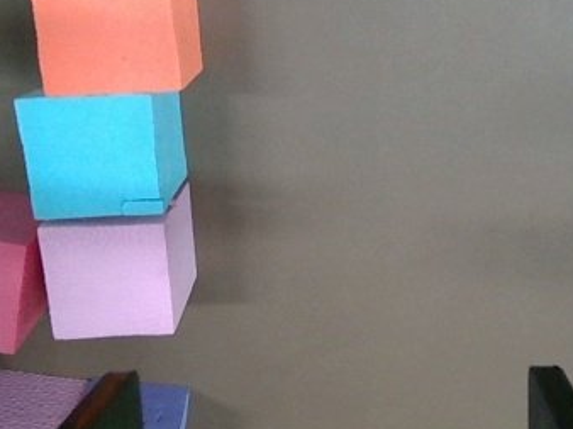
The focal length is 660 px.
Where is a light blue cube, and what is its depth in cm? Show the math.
Pixel: (102, 155)
Edges: (24, 156), (183, 150)
Apparent size = √((183 − 24)² + (156 − 150)²) = 159 px
True size ≈ 7.5 cm
Distance = focal length × true size / apparent size = 660 × 7.5 / 159 = 31.1 cm
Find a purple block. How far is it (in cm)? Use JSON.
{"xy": [117, 273], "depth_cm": 31.4}
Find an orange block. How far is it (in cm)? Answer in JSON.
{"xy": [114, 19], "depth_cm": 28.7}
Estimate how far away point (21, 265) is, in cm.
31.1
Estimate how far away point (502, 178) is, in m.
0.39
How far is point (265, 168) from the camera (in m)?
0.37
